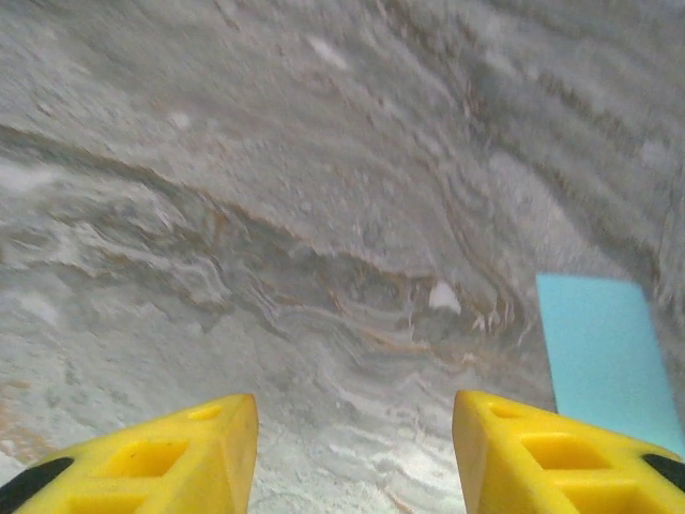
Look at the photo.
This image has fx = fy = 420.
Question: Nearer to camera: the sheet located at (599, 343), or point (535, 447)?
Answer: point (535, 447)

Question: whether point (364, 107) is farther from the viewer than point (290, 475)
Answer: yes

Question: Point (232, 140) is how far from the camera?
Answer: 23.5 cm

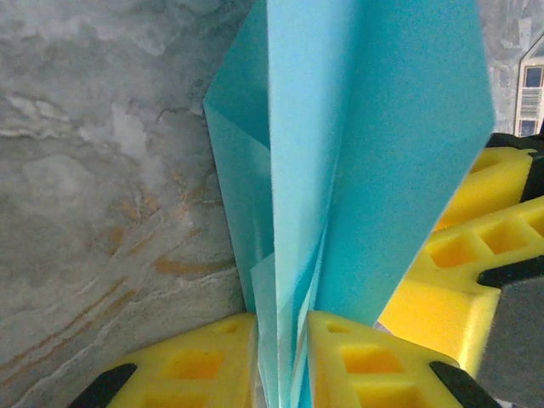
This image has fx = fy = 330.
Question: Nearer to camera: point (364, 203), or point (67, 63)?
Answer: point (67, 63)

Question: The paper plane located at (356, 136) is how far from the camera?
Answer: 7.5 cm

